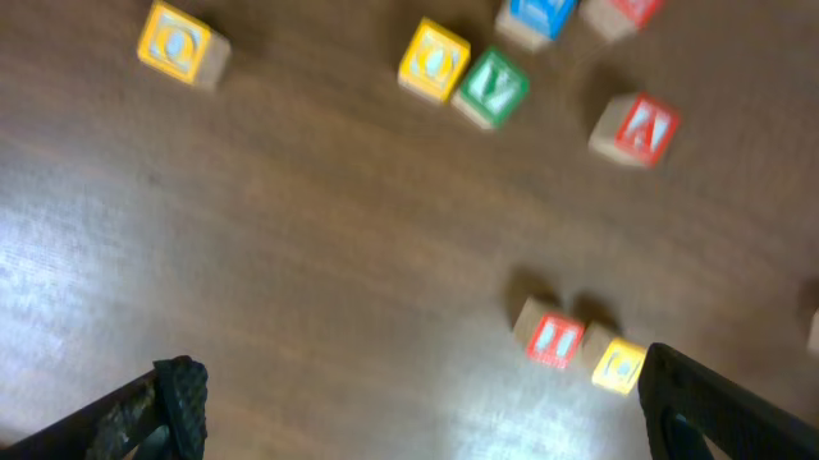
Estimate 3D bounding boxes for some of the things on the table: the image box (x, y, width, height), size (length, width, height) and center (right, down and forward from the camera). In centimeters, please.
- red letter block: [590, 95, 90, 72]; [3.7, 3.5, 3.0]; [13.4, -6.0, 25.4] cm
- red letter block: [514, 298, 70, 70]; [3.5, 3.4, 3.1]; [9.0, 6.6, 27.8] cm

